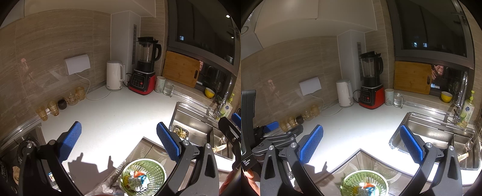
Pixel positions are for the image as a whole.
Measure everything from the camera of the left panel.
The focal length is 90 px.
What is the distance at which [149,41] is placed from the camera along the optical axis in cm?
57.1

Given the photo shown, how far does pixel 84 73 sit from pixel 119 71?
28.7 centimetres

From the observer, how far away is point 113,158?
0.336 m

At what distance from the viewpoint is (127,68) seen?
31.60 inches

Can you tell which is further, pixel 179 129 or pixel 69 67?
pixel 179 129

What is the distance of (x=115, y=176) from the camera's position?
14.63 inches

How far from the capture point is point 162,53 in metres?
0.708

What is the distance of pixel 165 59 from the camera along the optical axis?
32.19 inches

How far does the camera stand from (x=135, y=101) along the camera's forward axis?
704 millimetres

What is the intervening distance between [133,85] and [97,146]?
0.577m

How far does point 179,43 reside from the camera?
644 mm

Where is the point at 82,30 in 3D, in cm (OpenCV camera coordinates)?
(-27.1, -49.7, 51.1)

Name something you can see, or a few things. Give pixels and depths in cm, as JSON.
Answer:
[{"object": "green basket", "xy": [156, 165], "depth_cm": 42.7}, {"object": "white tabletop", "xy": [120, 114], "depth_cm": 57.6}]

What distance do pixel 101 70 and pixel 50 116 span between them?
59.3 centimetres

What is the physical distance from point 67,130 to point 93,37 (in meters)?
0.700

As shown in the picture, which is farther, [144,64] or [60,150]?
[144,64]

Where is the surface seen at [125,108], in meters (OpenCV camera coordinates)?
(0.042, 0.071, 0.624)

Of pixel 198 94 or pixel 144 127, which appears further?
pixel 198 94
